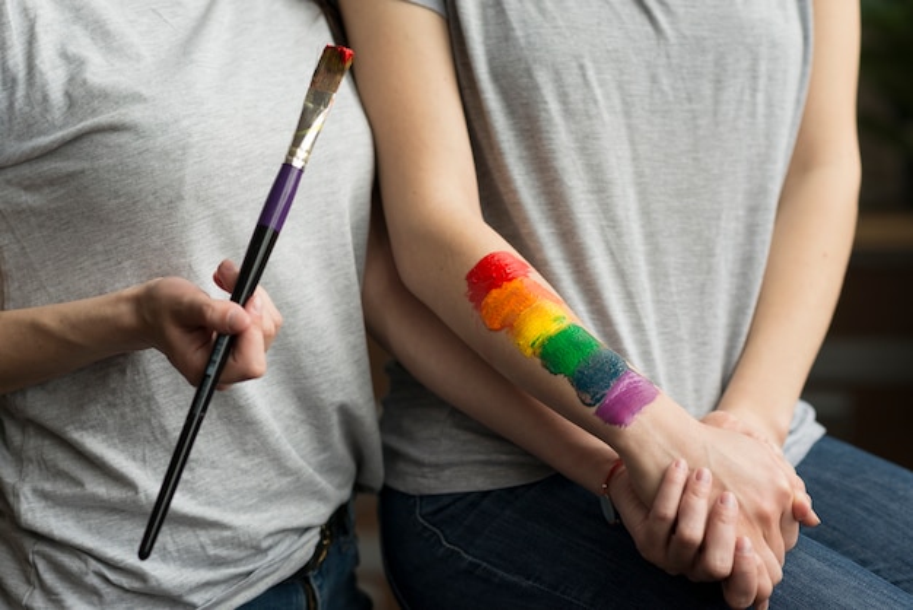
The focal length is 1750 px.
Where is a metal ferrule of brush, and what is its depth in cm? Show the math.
Position in the image: (308, 129)
Edge pixels: (293, 167), (324, 92)
Apparent size = √((324 - 293)² + (167 - 92)²) = 81 px
Physical size ≈ 4.4 cm
Depth = focal length × physical size / apparent size = 1750 × 4.4 / 81 = 95.1 cm
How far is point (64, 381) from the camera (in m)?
1.083
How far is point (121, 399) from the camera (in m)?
1.081
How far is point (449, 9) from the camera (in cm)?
117.9
